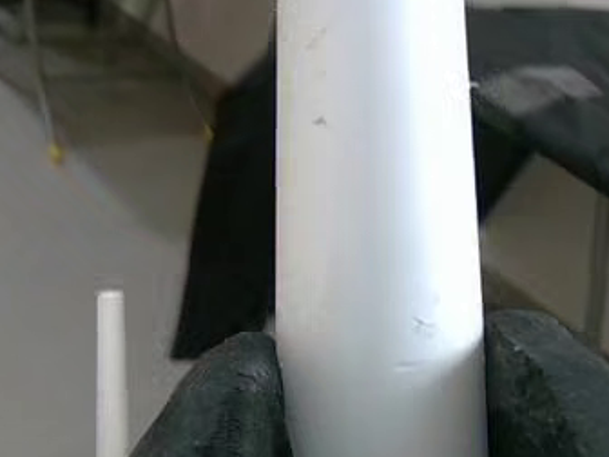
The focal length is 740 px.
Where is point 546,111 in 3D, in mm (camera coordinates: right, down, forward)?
(271, -130, 816)

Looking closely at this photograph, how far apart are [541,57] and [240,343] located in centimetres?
92.5

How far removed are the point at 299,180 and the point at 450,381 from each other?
0.100ft

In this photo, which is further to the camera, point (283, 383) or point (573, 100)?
point (573, 100)

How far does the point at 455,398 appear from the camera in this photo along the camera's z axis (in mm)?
83

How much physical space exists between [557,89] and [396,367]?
85.0 cm

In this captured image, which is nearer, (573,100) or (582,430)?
(582,430)

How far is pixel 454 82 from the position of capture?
93mm

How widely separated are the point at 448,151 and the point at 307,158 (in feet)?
0.057

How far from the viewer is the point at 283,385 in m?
0.085

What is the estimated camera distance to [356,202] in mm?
88

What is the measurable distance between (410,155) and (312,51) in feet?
0.059

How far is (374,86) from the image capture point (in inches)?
3.47

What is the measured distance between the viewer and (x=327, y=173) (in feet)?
0.294

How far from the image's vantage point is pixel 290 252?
0.093 m

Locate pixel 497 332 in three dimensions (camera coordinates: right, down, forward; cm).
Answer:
(2.3, 1.2, 8.6)

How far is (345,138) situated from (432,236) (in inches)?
0.62

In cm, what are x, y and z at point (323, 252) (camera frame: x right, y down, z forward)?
(0.2, 0.3, 8.9)

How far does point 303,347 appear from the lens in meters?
0.087

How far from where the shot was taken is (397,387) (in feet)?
0.269
